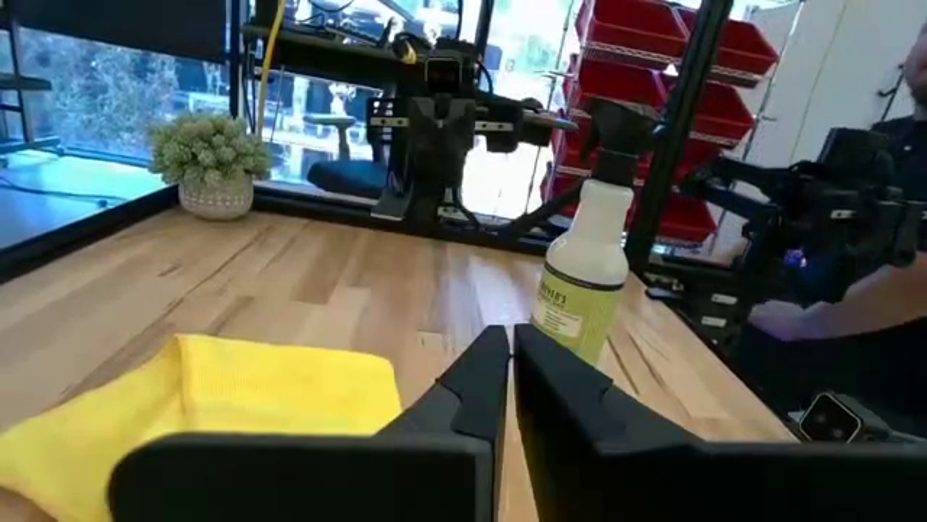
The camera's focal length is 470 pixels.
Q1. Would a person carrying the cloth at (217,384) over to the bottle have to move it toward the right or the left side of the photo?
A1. Right.

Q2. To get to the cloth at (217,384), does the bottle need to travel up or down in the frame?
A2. Down.

